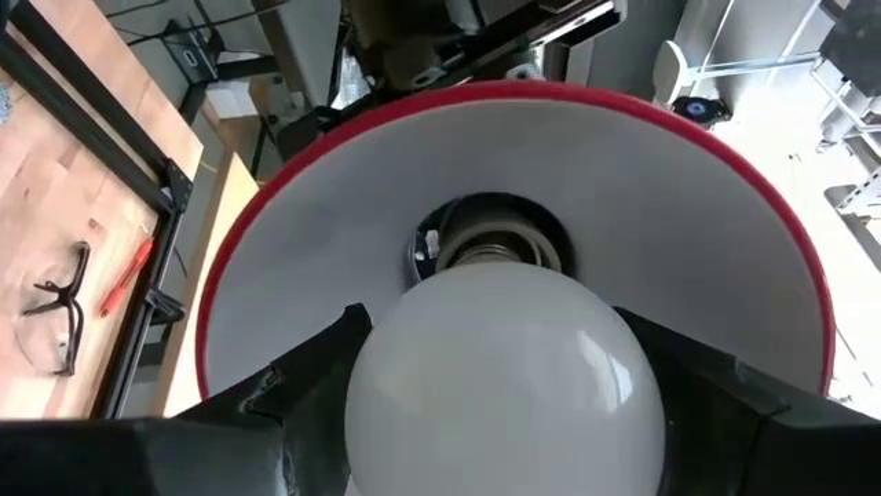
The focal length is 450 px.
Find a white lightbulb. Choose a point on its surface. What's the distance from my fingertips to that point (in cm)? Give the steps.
Where the fingertips would meet: at (491, 325), depth ≈ 10.9 cm
White lightbulb: at (503, 379), depth ≈ 7.3 cm
Forward = object depth - fingertip depth = 7.3 - 10.9 = -3.6 cm
Right of the fingertips ≈ -0.2 cm
Down from the fingertips ≈ 0.3 cm
Total distance = sqrt(forward^2 + right^2 + down^2) = sqrt((-3.6)^2 + (-0.2)^2 + 0.3^2) = 3.6 cm
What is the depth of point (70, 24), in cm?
53.7
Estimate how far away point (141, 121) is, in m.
0.640
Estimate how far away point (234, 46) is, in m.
2.513
